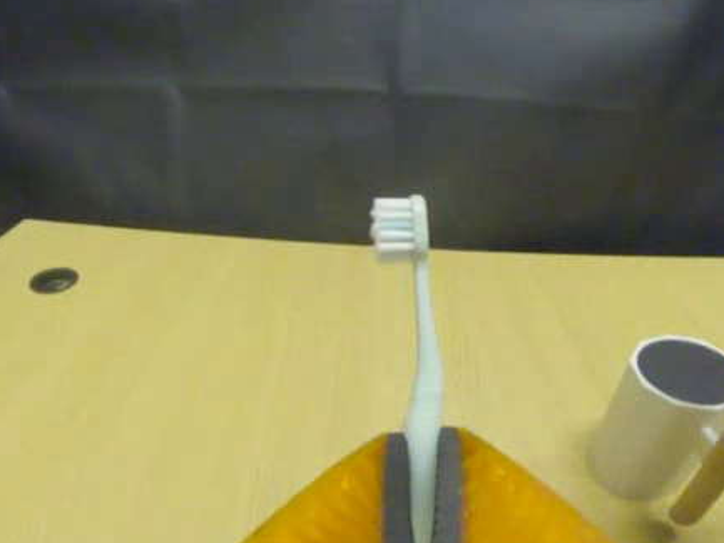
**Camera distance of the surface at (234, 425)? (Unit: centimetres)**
Around 38.6 cm.

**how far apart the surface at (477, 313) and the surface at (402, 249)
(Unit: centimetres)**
Around 39.7 cm.

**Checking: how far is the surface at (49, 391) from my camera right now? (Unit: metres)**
Around 0.390 m.

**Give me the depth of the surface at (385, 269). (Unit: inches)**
Around 24.9 in.

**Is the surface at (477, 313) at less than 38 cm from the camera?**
No.

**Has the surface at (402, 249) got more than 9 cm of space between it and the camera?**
Yes.

